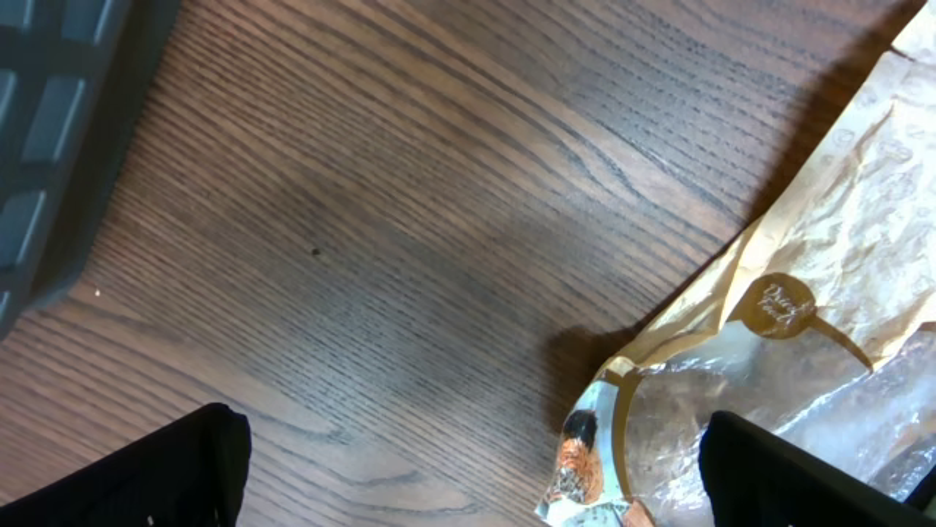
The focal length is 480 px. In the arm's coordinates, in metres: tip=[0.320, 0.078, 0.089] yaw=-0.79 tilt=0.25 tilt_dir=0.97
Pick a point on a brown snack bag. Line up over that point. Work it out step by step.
Brown snack bag: at (791, 344)
Where the gripper would land: (480, 297)
Gap right in the image: about 0.106 m
Gap up in the image: about -0.005 m
Image right, in the arm's axes = (cos(yaw), sin(yaw)) = (cos(-0.79), sin(-0.79)) = (0.704, -0.710)
Image up, in the arm's axes = (-sin(yaw), cos(yaw)) = (0.710, 0.704)
Move = gap right * image right + gap up * image up = 0.106 * (0.704, -0.710) + (-0.005) * (0.710, 0.704) = (0.071, -0.079) m
Goal = tip + move = (0.320, 0.078) + (0.071, -0.079) = (0.391, -0.001) m
Distance to move = sqrt(0.071^2 + (-0.079)^2) = 0.106 m
Lined up already (within 0.02 m)? 0.106 >= 0.02, so no
